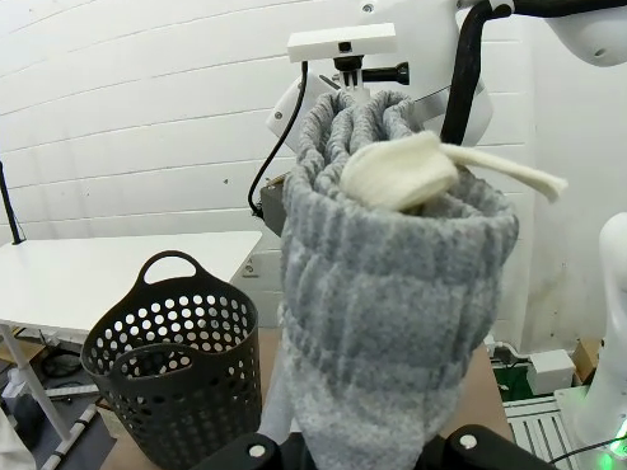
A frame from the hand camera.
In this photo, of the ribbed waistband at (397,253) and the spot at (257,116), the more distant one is the spot at (257,116).
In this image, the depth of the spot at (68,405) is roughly 7 feet.
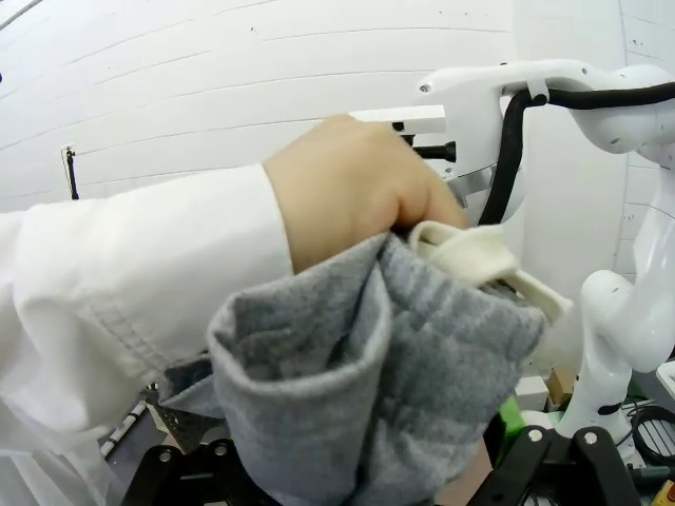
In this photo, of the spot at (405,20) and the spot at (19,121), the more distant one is the spot at (19,121).
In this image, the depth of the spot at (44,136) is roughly 6 feet.
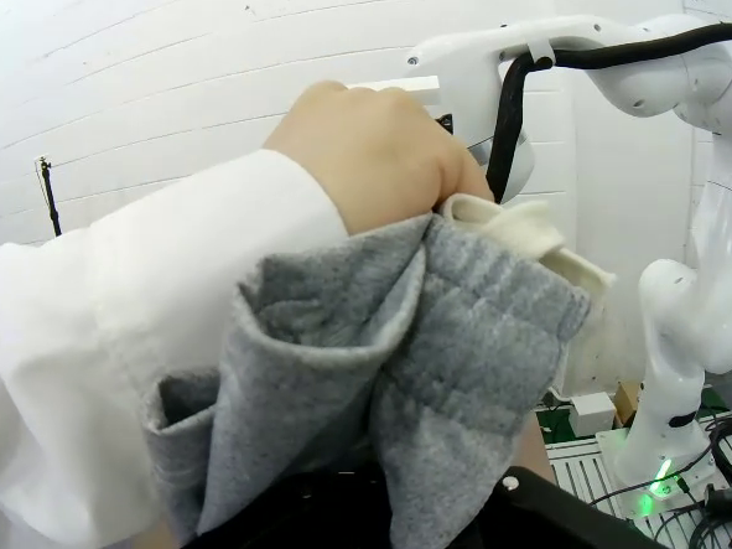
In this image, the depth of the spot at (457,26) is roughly 5 feet.
